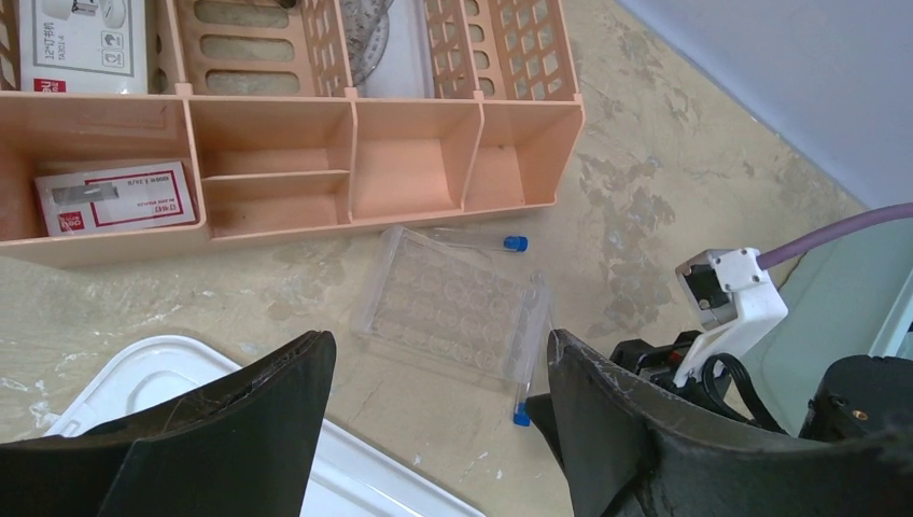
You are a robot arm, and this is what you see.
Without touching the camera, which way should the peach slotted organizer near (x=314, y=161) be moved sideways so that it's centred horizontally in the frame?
right

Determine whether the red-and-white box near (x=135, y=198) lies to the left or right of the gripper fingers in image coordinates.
left

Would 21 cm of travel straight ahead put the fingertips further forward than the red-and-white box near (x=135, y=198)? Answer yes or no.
yes

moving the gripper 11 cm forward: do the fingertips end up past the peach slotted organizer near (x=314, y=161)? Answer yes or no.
no

